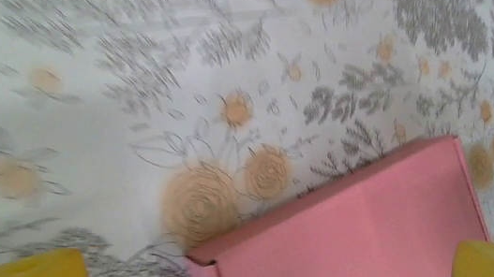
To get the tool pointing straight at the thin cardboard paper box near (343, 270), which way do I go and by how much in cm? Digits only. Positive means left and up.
[-4.1, -7.5]
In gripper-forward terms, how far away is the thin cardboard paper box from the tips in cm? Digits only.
6.6
